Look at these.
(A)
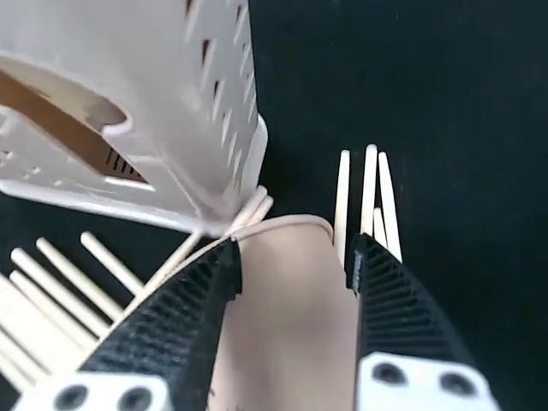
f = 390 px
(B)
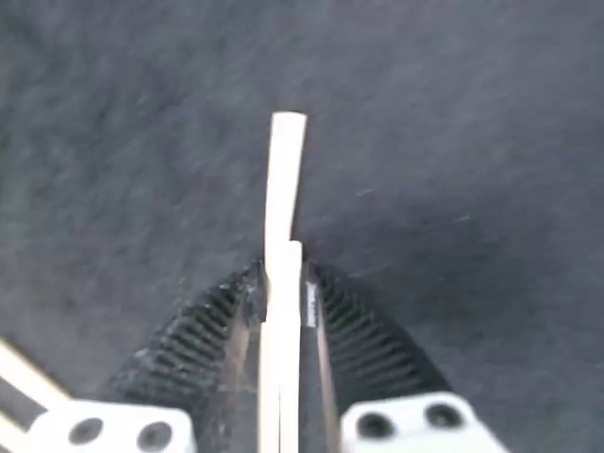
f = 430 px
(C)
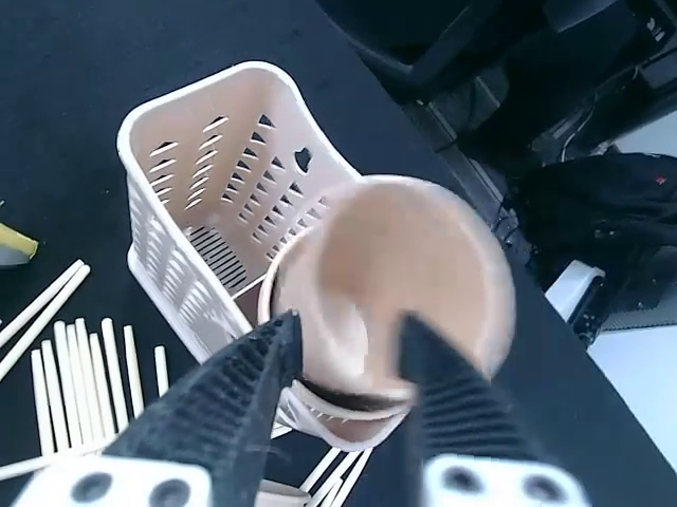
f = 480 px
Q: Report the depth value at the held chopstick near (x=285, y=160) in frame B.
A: 10.8 cm.
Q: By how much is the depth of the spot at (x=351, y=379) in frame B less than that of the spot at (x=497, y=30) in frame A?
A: 12.8 cm.
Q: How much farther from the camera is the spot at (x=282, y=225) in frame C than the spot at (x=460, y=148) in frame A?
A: 7.4 cm.
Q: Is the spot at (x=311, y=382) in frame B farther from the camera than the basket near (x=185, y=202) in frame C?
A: No.
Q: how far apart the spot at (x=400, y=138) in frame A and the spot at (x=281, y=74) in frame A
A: 7.3 cm.
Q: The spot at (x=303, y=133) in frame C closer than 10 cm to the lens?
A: No.
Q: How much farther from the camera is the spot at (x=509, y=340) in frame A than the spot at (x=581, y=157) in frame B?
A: 6.5 cm.
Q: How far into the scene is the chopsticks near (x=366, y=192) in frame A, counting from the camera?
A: 19.3 cm.
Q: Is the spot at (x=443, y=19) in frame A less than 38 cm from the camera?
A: Yes.
